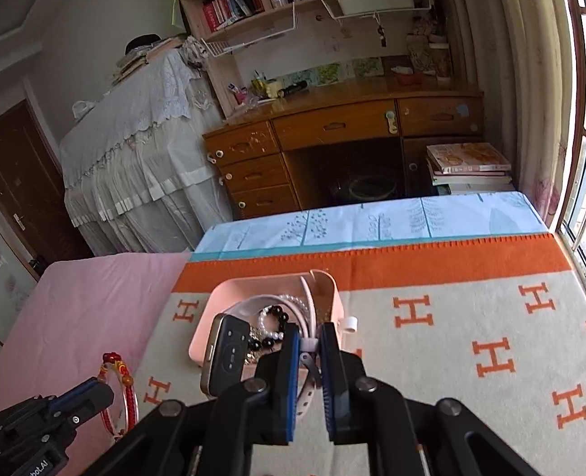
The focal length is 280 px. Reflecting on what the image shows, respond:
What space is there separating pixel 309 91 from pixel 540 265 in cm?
126.5

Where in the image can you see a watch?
(226,356)

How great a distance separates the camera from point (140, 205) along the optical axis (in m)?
1.384

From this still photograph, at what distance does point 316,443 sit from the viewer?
216 millimetres

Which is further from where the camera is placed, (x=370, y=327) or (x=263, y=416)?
(x=370, y=327)

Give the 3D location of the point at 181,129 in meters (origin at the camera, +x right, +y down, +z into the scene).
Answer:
(-0.540, -0.530, 1.186)

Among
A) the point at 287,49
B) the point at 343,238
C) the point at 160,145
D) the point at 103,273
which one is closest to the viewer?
the point at 343,238

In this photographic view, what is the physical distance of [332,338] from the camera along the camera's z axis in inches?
4.11

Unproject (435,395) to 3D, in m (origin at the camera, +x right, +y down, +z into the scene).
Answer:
(0.140, 0.154, 0.213)

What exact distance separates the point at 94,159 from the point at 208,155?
3.030ft

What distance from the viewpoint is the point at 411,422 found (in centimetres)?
5.5

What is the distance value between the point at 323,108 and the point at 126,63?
121.7 centimetres

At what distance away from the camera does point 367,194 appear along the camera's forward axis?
1265 mm

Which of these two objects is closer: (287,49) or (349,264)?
(349,264)

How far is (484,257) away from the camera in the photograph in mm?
313

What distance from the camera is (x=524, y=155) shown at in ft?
1.710

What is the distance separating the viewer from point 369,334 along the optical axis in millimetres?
295

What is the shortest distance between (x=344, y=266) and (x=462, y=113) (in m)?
0.840
